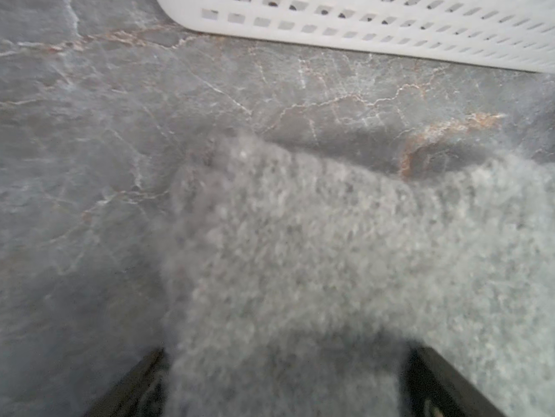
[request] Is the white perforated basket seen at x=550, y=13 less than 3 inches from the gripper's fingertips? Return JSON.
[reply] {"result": false}
